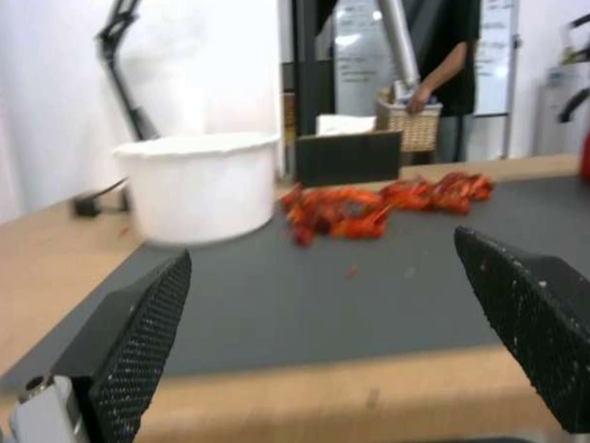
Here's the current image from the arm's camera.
1. Where along the depth axis is the crayfish at pixel (372, 204), counting from the camera in inches? Tell me briefly.
16.9 inches or so.
2. Judging from the image, how far is the bowl at pixel (200, 184) from the crayfish at pixel (372, 204) in inches? Tell me briefly.
That's roughly 8.7 inches.
3. Measure the straight-line distance from the point at (415, 228) to the mat at pixel (295, 303). In inches, please. Tell me briefly.
Around 8.3 inches.
4. Given the point at (254, 89) and the mat at pixel (295, 303), return the one farther from the camera. Tell me briefly.
The point at (254, 89) is more distant.
5. If you measured from the camera, how much farther would the bowl at pixel (200, 184) be than the point at (351, 285) in inches? Tell me briefly.
About 3.1 inches further away.
6. For this image, is the camera closer to the point at (75, 59) or not, when compared with the point at (405, 432)? (yes/no)
No
7. Not the pixel distance, the real one: how far is the point at (351, 285) from the point at (180, 92) in inches? Tell me briefly.
roughly 25.5 inches
8. What distance separates the point at (519, 29) from the camera in inches? Tell me briefly.
100.1 inches, roughly.
